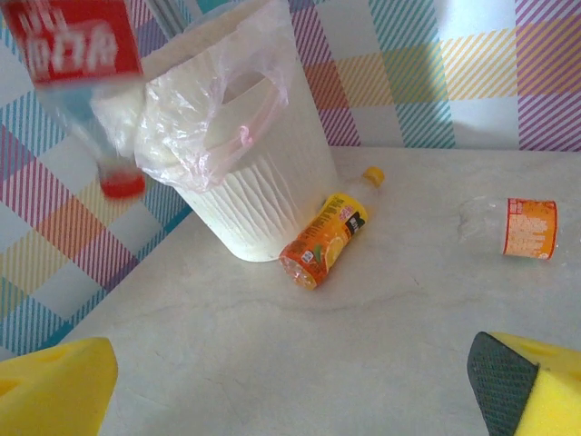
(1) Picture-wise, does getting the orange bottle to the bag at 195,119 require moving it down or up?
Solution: Up
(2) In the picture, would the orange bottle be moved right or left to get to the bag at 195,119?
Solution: Left
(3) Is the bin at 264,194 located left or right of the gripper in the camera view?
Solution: Left
